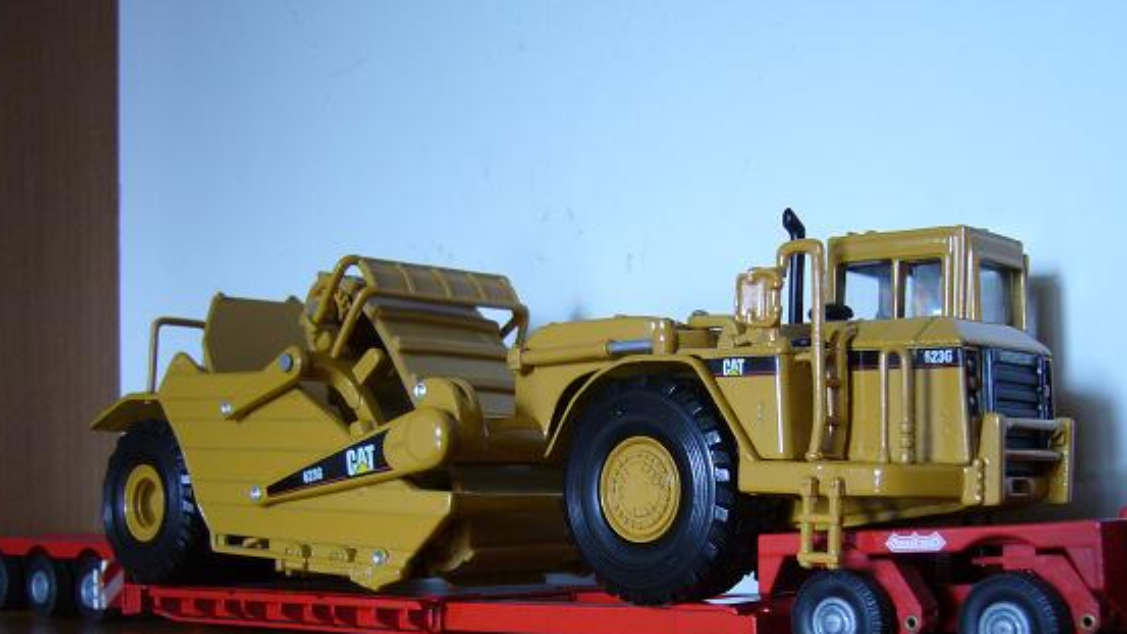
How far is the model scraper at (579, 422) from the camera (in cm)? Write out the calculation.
Edge pixels: (104, 477), (1072, 421)
Actual span: about 22.2 cm
Apparent span = sqrt((1072 - 104)^2 + (477 - 421)^2) = 970 px
Focal length: about 1450 px
Distance from the camera = focal length * actual span / apparent span = 1450 * 22.2 / 970 = 33.2 cm
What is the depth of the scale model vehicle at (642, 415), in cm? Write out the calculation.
Edge pixels: (103, 472), (1068, 421)
Actual span: about 22.1 cm
Apparent span = sqrt((1068 - 103)^2 + (472 - 421)^2) = 966 px
Distance from the camera = focal length * actual span / apparent span = 1450 * 22.1 / 966 = 33.2 cm
